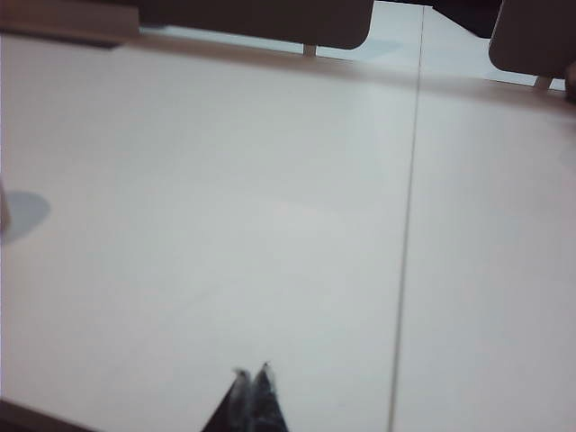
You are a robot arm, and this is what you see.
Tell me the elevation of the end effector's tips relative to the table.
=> 12.1 cm
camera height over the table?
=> 20.8 cm
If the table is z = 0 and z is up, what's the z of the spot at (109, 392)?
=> 0.0 cm
